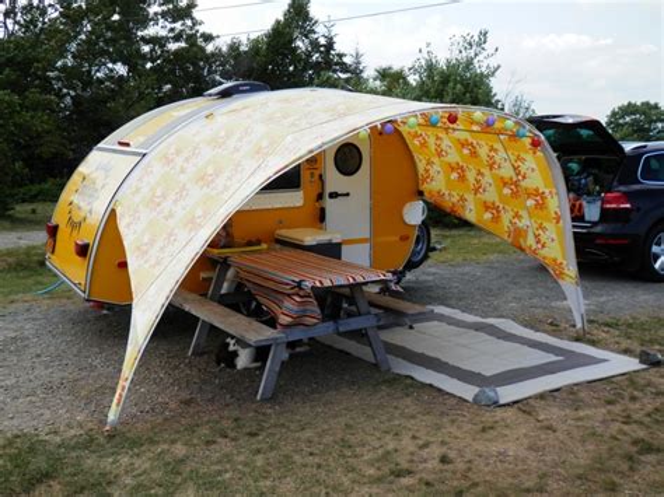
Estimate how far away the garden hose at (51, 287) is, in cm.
937.9
